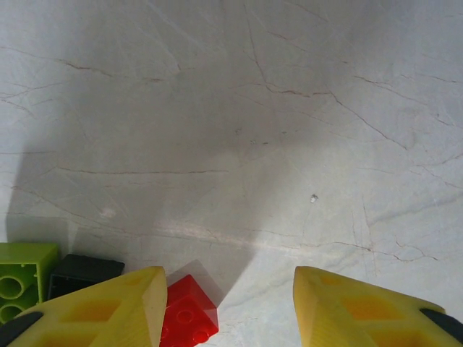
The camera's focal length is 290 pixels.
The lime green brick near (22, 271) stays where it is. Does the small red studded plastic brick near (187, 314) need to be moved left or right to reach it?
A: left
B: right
A
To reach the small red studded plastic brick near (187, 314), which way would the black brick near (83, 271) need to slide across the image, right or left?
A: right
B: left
A
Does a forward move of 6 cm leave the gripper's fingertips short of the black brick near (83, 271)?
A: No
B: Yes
A
